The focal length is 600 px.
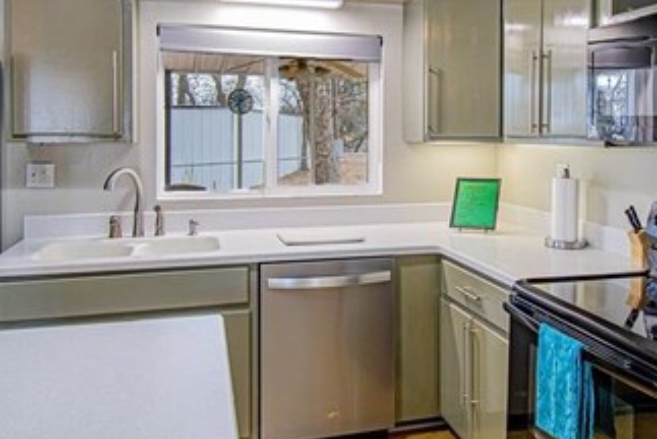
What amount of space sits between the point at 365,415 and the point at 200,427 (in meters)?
1.78

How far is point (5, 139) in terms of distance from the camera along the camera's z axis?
8.36 feet

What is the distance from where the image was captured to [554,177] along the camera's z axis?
2839mm

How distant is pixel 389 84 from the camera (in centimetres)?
324

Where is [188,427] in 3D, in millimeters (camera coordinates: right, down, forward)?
(-235, 348, 1085)

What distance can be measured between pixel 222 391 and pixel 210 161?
6.77 feet

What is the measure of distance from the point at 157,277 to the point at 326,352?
779 millimetres

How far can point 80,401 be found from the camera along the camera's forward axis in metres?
1.19

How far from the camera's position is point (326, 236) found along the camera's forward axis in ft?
9.86

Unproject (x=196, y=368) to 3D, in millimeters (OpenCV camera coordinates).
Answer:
(-279, 313, 1352)

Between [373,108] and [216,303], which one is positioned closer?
[216,303]

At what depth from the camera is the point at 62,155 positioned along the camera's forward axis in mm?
2869

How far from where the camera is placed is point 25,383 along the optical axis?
1278 mm

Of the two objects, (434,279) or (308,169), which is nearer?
(434,279)

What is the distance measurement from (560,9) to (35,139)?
2.24 m

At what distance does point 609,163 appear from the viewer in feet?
8.46

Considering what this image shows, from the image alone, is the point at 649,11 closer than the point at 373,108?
Yes

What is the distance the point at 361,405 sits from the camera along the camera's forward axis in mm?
2745

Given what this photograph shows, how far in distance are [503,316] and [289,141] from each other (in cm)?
153

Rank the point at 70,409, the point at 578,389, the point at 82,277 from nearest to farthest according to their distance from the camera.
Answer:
the point at 70,409, the point at 578,389, the point at 82,277

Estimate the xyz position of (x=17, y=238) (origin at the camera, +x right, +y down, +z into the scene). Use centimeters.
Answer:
(-142, 7, 287)

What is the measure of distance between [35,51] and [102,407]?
1.87m

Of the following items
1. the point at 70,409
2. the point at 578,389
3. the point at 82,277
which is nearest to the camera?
the point at 70,409
